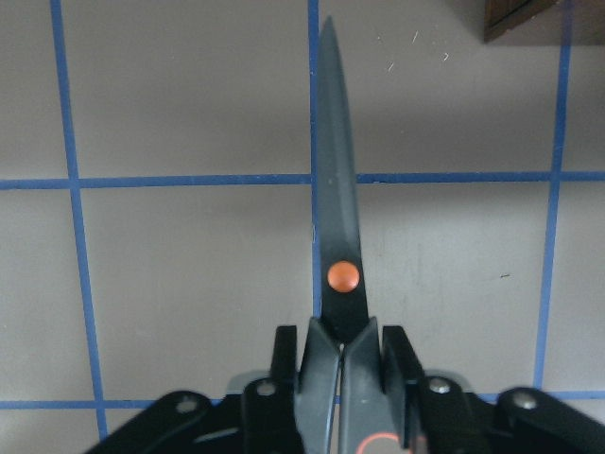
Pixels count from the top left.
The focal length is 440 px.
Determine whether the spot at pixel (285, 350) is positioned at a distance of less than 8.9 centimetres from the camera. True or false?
False.

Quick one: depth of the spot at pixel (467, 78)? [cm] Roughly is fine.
Close to 42 centimetres.

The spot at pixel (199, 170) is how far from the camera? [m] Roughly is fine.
0.44 metres.

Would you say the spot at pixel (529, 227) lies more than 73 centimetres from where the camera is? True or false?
False.

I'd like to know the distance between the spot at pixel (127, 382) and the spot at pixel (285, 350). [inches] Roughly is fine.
Roughly 16 inches in a straight line.

